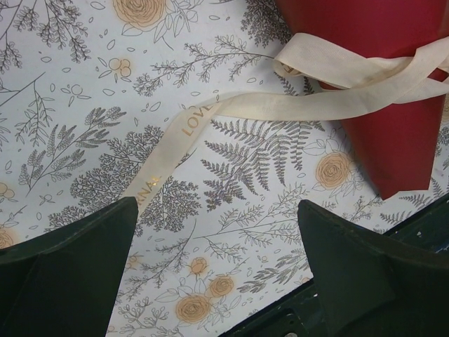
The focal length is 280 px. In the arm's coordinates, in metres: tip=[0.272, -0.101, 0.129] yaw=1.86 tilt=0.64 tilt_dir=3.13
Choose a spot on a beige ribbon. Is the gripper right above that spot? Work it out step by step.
Beige ribbon: at (376, 83)
Going straight down, the gripper lands at: (191, 159)
Offset right in the image ≈ 0.126 m
Offset up in the image ≈ 0.066 m
Image right, in the arm's axes = (cos(yaw), sin(yaw)) = (cos(1.86), sin(1.86)) = (-0.285, 0.958)
Image up, in the arm's axes = (-sin(yaw), cos(yaw)) = (-0.958, -0.285)
Move = offset right × image right + offset up × image up = 0.126 × (-0.285, 0.958) + 0.066 × (-0.958, -0.285) = (-0.099, 0.102) m
New position = tip + move = (0.272, -0.101) + (-0.099, 0.102) = (0.173, 0.001) m
Length of the move = √((-0.099)² + 0.102²) = 0.142 m
Lined up (within 0.02 m)? 0.142 ≥ 0.02, so no
